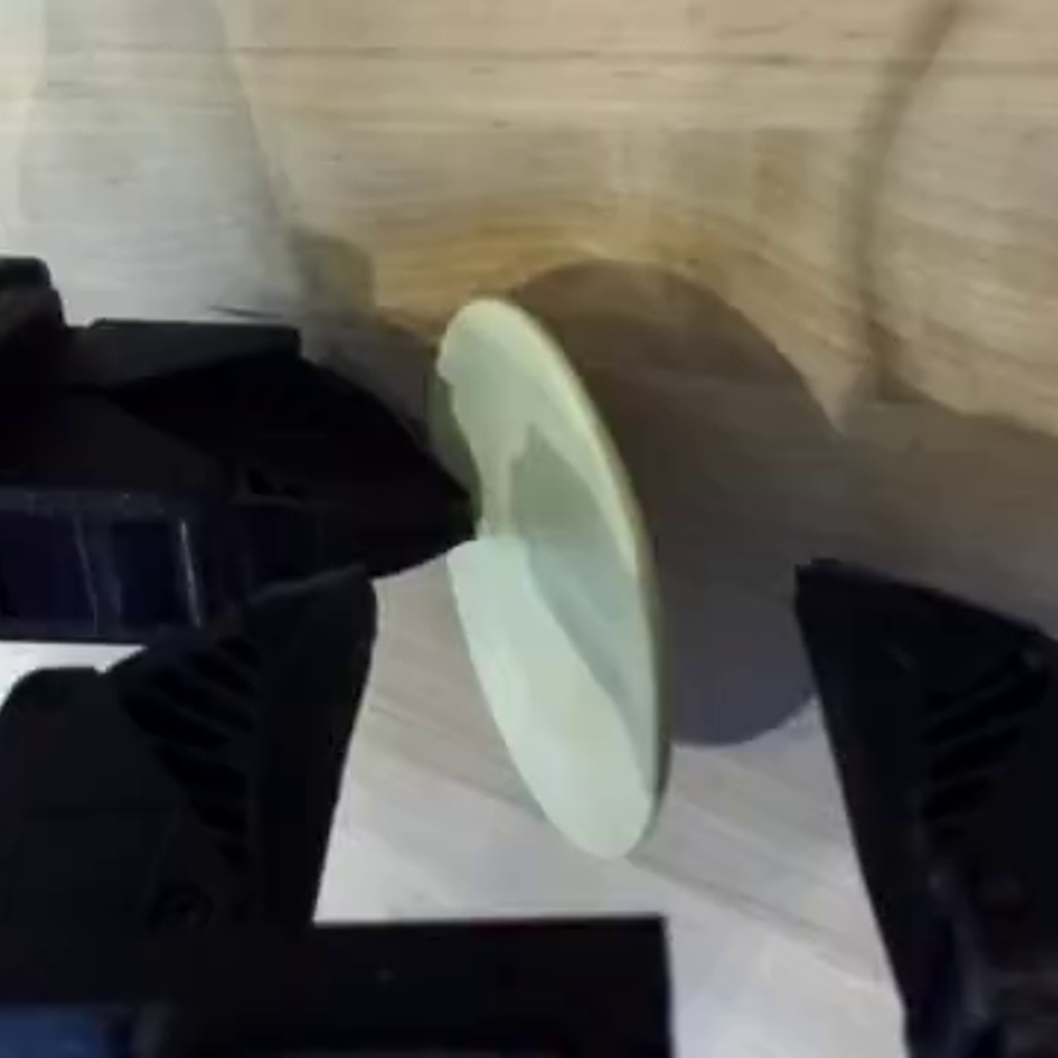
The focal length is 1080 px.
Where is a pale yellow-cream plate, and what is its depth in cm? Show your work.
Location: (553, 574)
Endpoints: (503, 305), (603, 854)
Span in the image = √((603 - 503)² + (854 - 305)²) = 558 px
True span ≈ 11.0 cm
Distance = focal length · true span / span in the image = 1080 · 11.0 / 558 = 21.3 cm
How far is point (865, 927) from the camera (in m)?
0.240
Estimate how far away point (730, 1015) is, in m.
0.281
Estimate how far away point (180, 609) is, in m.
0.218
